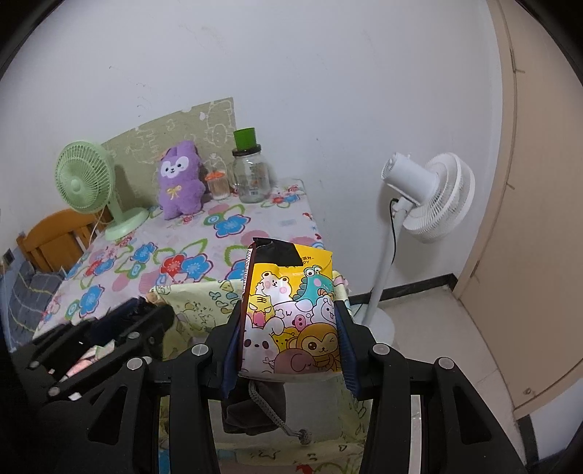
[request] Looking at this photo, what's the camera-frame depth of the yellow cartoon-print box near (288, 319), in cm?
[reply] 9.7 centimeters
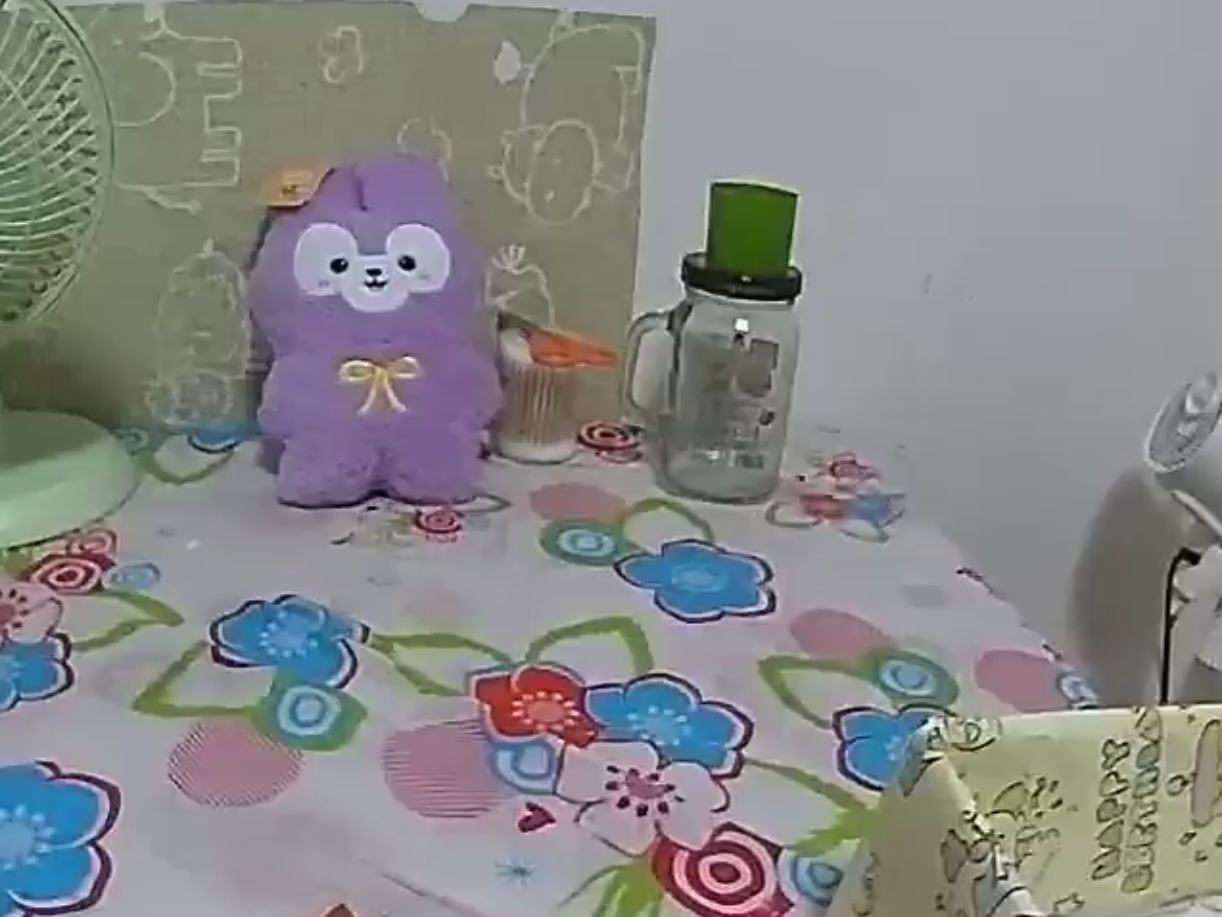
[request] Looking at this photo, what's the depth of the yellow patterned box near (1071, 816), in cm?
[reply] 33.2 centimeters
